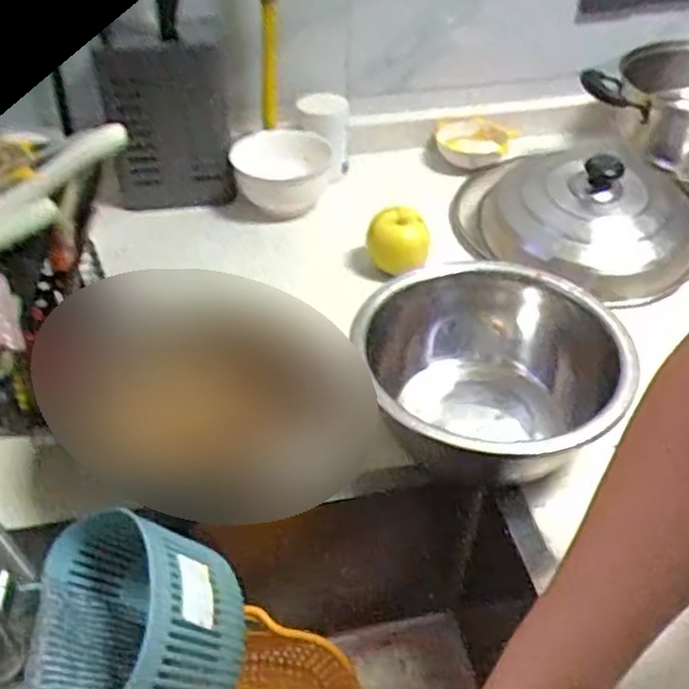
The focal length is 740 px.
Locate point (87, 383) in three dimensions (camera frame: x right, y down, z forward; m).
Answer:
(-0.214, 0.033, 0.613)

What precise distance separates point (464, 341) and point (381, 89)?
0.532 meters

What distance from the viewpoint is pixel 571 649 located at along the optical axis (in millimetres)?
402

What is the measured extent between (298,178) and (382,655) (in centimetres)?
55.7

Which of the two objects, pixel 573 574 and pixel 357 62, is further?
pixel 357 62

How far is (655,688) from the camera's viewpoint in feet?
1.620

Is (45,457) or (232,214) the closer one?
(45,457)

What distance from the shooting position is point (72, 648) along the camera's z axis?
1.674 ft

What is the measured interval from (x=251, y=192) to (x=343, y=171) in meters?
0.145

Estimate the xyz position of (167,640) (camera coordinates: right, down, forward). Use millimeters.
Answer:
(-113, 189, 470)

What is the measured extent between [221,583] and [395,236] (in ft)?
1.419

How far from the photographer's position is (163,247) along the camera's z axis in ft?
3.028

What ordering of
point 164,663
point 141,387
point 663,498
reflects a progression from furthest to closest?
point 141,387, point 164,663, point 663,498

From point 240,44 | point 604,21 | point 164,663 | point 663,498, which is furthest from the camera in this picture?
point 604,21

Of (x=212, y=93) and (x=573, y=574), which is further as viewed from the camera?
(x=212, y=93)

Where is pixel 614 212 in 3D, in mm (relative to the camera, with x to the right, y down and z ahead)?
(291, -142, 793)

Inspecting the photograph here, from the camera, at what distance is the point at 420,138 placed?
1.057 metres

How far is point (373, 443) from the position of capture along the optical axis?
657mm

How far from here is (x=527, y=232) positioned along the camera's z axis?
833 millimetres

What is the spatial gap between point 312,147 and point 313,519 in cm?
51.7

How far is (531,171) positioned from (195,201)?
16.51 inches

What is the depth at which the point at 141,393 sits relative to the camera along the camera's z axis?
630 mm

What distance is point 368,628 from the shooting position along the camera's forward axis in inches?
28.63
